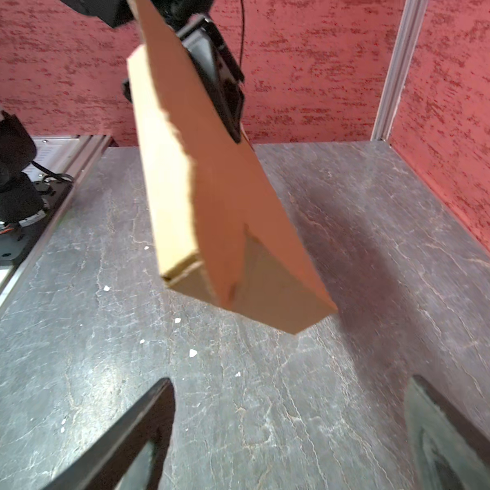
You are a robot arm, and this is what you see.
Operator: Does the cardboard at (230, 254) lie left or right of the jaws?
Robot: left
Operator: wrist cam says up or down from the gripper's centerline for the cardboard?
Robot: up
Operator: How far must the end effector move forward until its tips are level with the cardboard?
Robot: 1.8 cm
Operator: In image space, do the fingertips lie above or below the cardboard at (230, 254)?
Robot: below
